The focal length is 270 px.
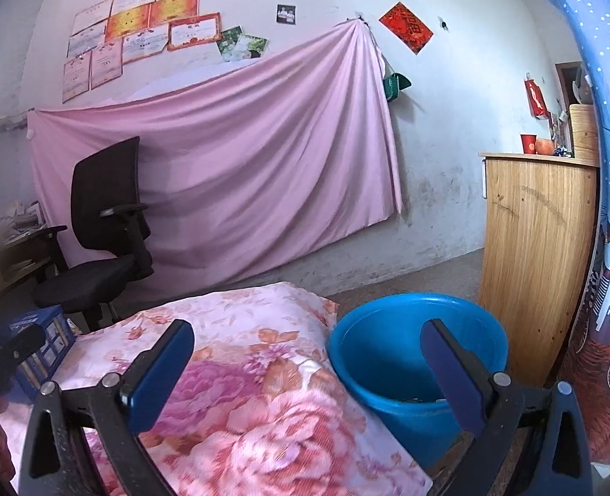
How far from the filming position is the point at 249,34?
978 mm

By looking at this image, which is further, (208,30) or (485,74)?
(485,74)

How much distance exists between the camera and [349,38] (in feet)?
3.50

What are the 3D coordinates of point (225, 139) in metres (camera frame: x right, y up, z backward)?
(-0.357, 0.486, -1.071)

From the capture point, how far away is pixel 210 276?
1177mm

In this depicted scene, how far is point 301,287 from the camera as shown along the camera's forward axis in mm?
1383

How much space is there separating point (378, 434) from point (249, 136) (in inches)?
45.66

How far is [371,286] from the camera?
1461 millimetres

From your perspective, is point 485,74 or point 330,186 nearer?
point 330,186

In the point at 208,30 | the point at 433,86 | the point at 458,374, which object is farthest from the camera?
the point at 433,86

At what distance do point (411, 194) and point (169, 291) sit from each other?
1394 mm

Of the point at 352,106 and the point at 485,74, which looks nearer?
the point at 352,106

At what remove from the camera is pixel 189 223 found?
3.630ft

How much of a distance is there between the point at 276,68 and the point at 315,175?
56.2cm

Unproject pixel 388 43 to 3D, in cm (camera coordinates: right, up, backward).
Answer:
(49.6, 120.7, -114.9)

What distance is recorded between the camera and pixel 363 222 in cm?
130.9

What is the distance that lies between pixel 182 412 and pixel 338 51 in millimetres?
1494

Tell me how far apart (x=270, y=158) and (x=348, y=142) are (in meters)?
0.38

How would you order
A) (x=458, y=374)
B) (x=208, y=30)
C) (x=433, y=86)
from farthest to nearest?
(x=433, y=86) → (x=208, y=30) → (x=458, y=374)

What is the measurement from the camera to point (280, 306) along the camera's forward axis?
16.30 inches

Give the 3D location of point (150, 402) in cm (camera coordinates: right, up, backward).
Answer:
(-5.0, -5.0, -6.4)

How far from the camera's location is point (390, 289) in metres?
1.40

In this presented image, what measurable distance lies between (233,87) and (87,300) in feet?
3.37
